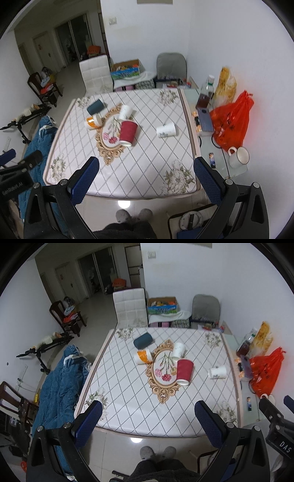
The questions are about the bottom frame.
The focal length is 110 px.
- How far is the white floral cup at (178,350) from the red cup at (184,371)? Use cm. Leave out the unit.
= 13.6
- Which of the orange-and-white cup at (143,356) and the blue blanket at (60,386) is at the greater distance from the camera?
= blue blanket
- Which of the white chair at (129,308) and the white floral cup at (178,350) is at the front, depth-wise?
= white floral cup
